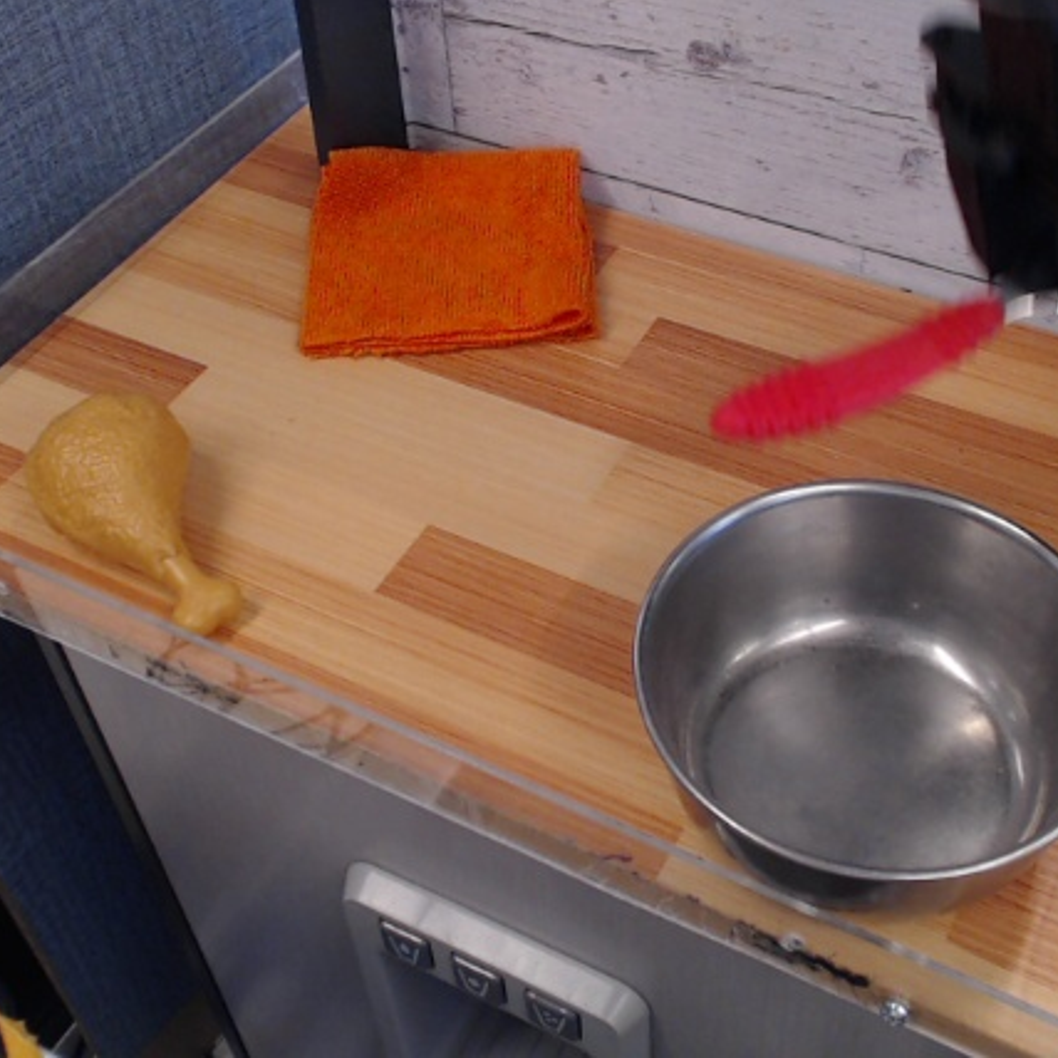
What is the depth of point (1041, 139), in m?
0.361
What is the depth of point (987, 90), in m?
0.378
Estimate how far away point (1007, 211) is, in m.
0.409
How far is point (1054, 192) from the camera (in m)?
0.384
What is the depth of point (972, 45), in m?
0.390
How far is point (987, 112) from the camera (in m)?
0.391
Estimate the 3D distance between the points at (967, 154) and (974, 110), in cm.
1.2
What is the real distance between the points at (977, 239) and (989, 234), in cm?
0.8
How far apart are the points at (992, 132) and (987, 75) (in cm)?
1.7
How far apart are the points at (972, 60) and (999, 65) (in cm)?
2.7
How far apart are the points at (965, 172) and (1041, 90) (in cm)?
5.2
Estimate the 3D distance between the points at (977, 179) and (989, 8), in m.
0.070
